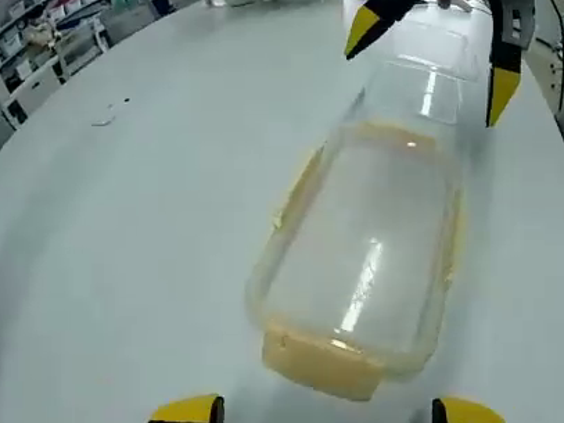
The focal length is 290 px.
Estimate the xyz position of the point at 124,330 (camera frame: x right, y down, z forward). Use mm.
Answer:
(-110, 73, 165)

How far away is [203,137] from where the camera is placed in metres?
0.28

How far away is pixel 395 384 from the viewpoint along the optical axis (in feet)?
0.40

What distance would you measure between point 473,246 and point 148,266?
0.22 meters

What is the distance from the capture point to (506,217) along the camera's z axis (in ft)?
0.56

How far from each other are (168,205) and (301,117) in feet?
0.47

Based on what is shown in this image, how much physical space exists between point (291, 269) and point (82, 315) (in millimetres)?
168

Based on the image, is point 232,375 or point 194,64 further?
point 194,64

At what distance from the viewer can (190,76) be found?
0.39 m

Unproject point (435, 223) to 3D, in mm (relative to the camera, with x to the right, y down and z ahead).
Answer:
(102, 6, 177)

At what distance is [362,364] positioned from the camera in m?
0.13

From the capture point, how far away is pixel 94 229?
0.754 feet

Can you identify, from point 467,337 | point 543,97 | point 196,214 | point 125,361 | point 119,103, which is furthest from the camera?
point 119,103

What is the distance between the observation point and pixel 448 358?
0.406 ft

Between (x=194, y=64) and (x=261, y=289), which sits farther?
(x=194, y=64)

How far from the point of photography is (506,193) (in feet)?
0.61

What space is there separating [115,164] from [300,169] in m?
0.21

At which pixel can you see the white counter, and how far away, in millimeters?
[100,254], 210 millimeters
